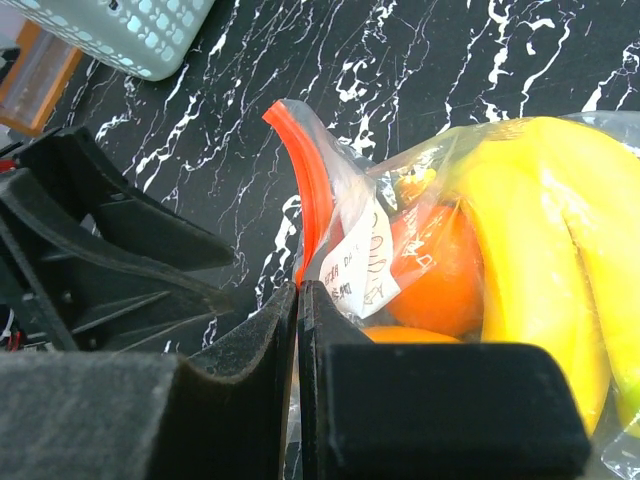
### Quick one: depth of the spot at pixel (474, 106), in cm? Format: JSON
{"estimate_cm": 29.1}

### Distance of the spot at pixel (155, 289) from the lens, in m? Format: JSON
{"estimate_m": 0.202}

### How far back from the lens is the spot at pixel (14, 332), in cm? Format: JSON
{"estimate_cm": 46.1}

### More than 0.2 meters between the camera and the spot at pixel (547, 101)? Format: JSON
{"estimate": true}

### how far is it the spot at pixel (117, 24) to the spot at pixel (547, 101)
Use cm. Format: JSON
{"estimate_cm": 38.8}

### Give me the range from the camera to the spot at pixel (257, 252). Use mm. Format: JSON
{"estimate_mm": 346}

